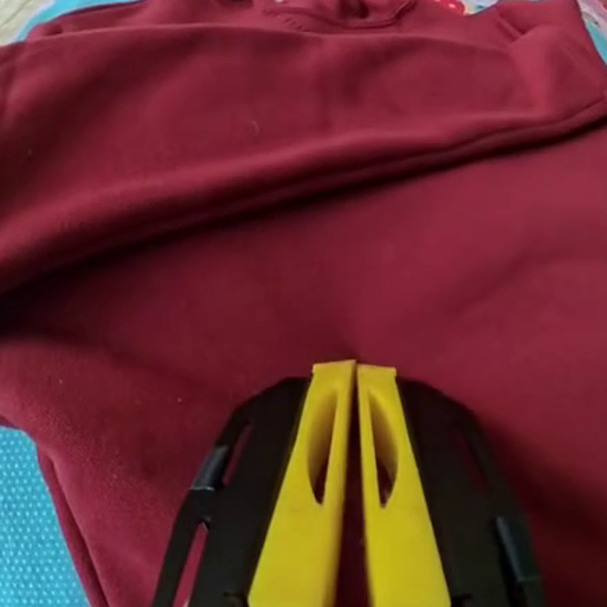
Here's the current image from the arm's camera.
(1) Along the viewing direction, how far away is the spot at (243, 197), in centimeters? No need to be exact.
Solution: 17 centimeters.
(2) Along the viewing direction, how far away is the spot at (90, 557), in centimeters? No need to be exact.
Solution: 11 centimeters.
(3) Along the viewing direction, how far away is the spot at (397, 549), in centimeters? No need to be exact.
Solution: 6 centimeters.
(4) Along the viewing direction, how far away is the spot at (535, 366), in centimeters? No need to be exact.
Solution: 15 centimeters.
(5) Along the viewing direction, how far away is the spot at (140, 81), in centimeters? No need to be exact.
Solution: 18 centimeters.
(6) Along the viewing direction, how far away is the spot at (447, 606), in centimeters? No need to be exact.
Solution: 5 centimeters.
